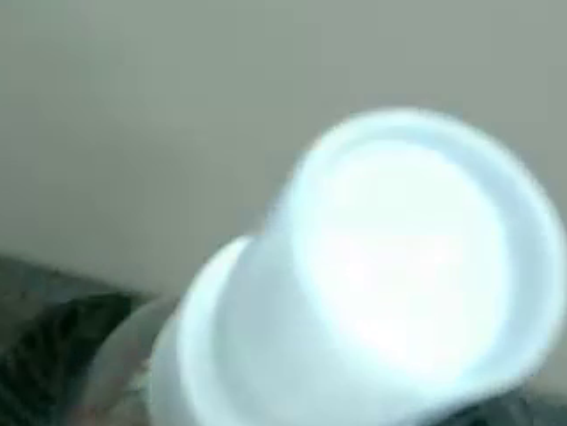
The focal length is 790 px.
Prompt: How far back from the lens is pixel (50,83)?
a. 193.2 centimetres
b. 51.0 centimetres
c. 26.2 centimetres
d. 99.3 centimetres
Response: c

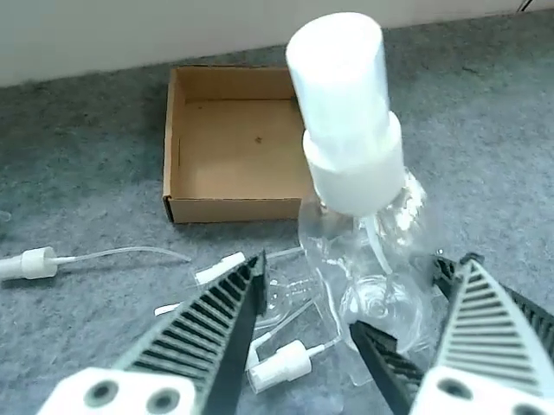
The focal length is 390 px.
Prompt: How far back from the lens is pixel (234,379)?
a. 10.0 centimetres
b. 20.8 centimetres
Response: a

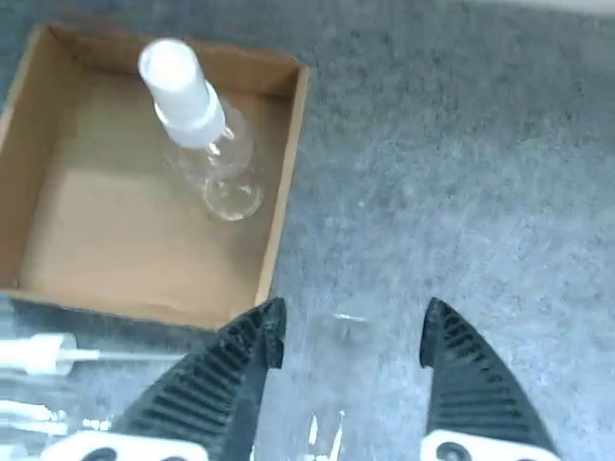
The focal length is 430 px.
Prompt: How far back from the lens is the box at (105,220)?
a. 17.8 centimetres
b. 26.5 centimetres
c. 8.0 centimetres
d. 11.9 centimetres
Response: b

